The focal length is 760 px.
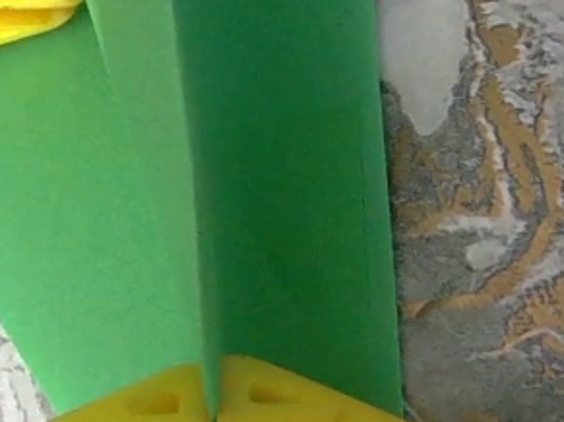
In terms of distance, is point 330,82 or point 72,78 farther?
point 72,78

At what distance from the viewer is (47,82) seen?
128 mm

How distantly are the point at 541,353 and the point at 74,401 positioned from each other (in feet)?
0.221

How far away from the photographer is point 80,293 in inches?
4.69

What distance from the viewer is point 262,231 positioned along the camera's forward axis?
0.106 m

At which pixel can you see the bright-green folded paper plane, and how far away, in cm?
(225, 35), 11.3 cm

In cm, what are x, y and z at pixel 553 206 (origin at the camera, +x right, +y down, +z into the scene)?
(3.1, -0.1, 9.0)

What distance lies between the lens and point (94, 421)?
0.077 meters

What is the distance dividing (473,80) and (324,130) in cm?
2.0

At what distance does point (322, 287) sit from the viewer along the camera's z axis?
101 millimetres

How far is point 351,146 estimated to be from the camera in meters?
0.102

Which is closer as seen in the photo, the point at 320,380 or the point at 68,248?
the point at 320,380

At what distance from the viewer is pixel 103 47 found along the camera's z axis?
12.2 centimetres

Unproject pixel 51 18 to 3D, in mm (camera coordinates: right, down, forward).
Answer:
(-38, -32, 120)

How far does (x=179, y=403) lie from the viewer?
0.082 m

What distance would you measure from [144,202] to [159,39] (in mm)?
26

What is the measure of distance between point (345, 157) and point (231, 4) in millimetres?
31
